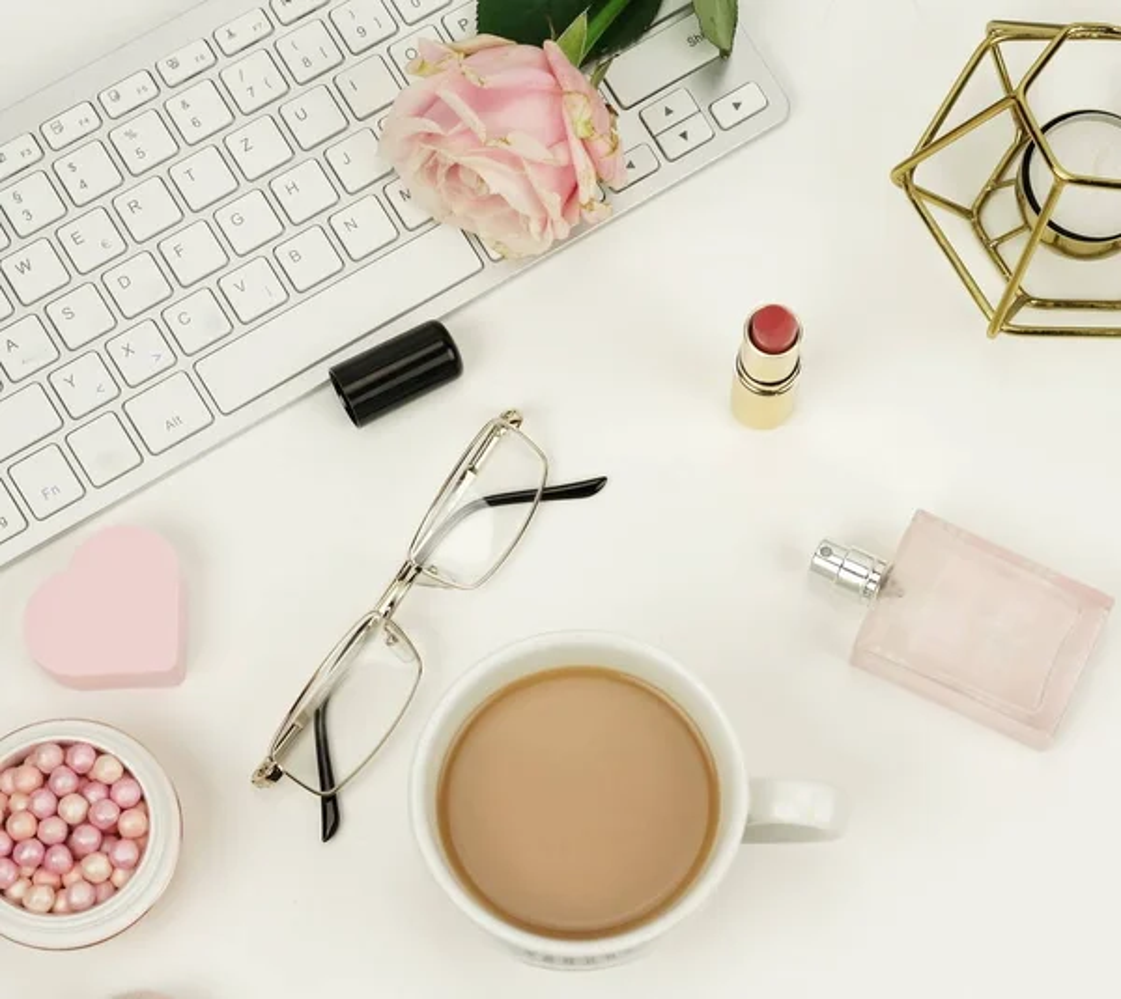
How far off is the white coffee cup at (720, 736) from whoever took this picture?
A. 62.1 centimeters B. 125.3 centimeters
A
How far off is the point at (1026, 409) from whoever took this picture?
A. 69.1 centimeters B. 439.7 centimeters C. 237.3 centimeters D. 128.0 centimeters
A
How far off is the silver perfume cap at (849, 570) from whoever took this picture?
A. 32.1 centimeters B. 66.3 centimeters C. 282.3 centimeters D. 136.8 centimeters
B
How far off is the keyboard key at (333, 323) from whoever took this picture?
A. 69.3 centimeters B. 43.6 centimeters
A
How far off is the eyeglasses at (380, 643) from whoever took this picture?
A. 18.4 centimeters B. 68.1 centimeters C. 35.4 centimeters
B
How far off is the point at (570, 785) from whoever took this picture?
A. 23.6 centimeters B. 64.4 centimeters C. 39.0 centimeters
B
